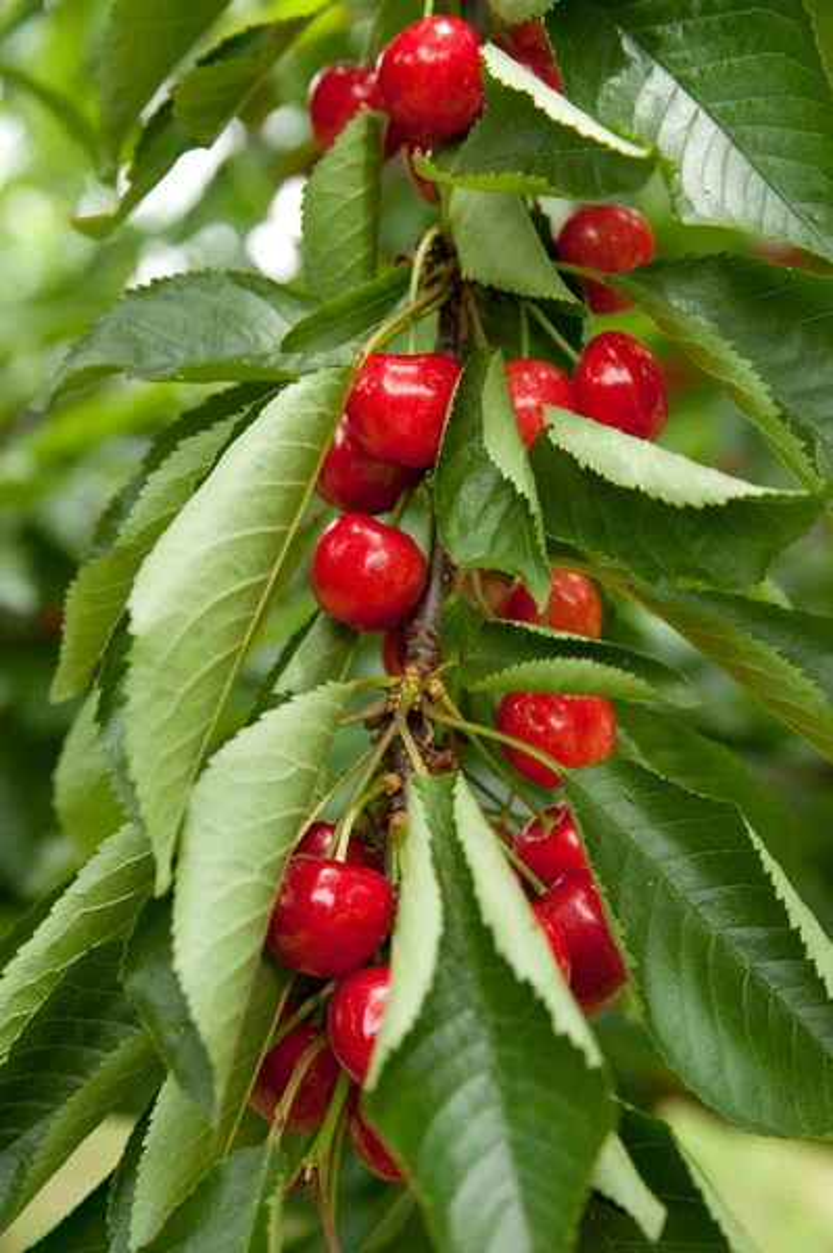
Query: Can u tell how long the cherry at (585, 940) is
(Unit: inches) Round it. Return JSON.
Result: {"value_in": 1}
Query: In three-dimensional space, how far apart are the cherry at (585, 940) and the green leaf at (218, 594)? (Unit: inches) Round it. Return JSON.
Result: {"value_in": 4}
